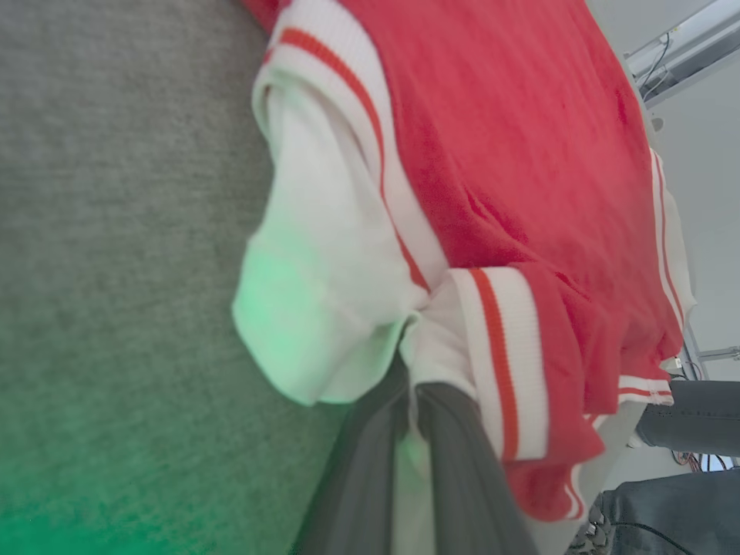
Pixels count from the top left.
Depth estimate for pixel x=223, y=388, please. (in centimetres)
6.9 centimetres
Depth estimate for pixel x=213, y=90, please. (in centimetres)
7.7 centimetres
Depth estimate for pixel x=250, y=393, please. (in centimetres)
7.2 centimetres
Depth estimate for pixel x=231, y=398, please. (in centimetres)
7.0 centimetres
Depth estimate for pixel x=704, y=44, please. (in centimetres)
93.1 centimetres
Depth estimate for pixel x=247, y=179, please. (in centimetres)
7.8 centimetres
